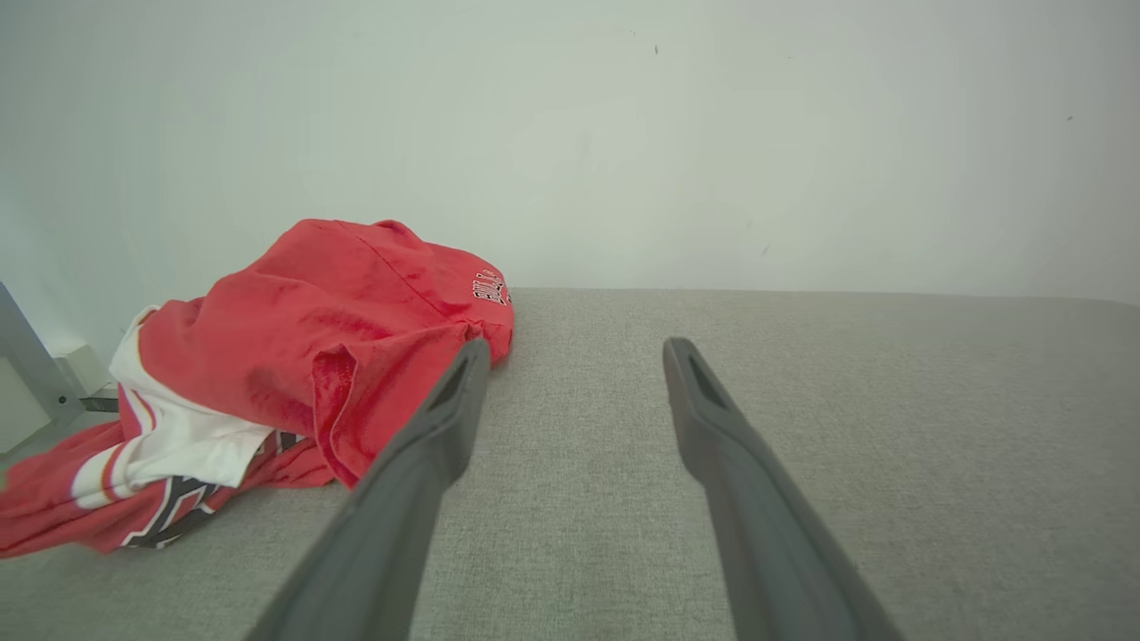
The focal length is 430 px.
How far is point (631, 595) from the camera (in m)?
0.192
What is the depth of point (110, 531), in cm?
18.7
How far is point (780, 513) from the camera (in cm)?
6.2
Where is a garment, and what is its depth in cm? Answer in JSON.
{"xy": [279, 370], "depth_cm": 20.3}
